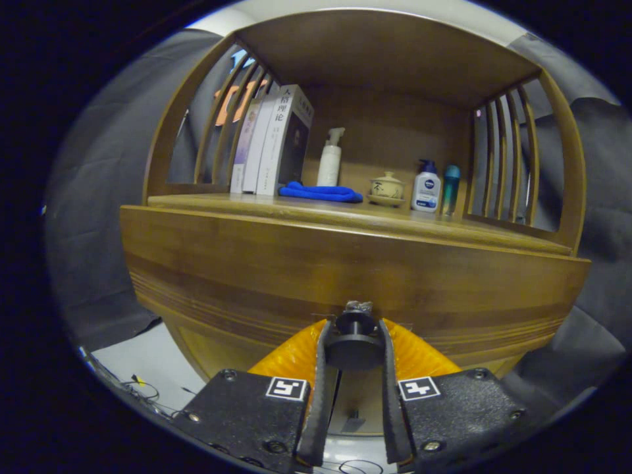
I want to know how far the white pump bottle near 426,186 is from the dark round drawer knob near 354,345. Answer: 44.2 cm
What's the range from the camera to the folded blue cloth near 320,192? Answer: 37.2 cm
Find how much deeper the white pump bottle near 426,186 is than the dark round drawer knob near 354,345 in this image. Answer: 31.6 cm
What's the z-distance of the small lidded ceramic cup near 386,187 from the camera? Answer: 40.8 cm
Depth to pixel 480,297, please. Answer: 13.6 cm
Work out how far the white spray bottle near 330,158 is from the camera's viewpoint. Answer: 44.2 cm
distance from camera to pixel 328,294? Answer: 16.1 cm
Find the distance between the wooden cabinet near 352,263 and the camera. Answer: 15.4 cm
